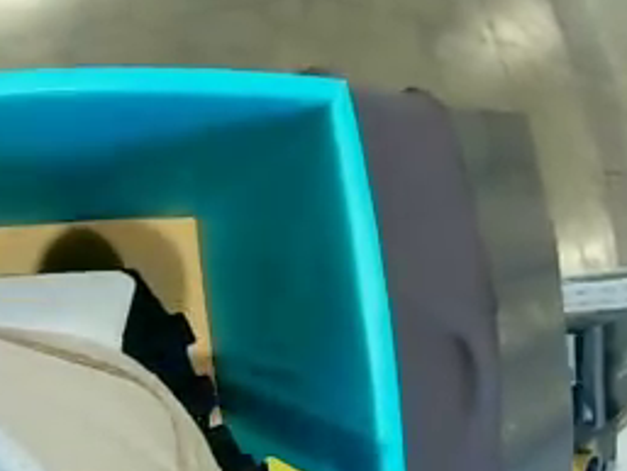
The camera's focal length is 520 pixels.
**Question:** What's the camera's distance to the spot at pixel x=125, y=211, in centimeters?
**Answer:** 22.8 cm.

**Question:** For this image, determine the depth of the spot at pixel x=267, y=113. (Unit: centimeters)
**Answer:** The camera is 14.6 cm from the spot at pixel x=267, y=113.

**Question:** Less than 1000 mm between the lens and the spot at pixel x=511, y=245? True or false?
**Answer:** True

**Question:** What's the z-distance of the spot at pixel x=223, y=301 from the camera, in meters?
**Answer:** 0.231 m from the camera.

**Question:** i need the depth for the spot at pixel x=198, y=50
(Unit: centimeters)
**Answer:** Roughly 116.1 cm from the viewpoint.

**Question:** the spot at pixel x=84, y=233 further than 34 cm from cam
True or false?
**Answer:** False

